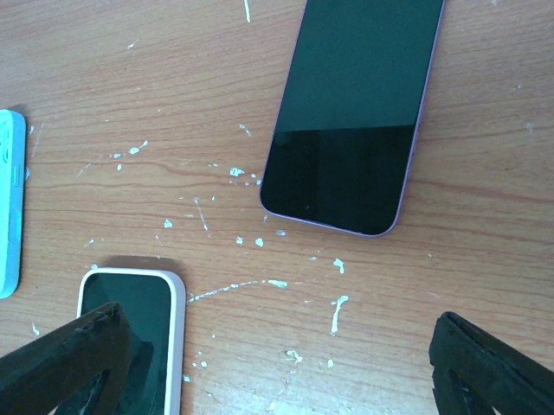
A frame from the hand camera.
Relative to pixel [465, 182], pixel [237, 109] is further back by 5.0 cm.
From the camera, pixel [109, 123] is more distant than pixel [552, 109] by 9.8 cm.
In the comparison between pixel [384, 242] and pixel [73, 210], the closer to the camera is pixel [384, 242].
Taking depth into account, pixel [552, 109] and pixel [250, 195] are 14.7 cm apart.
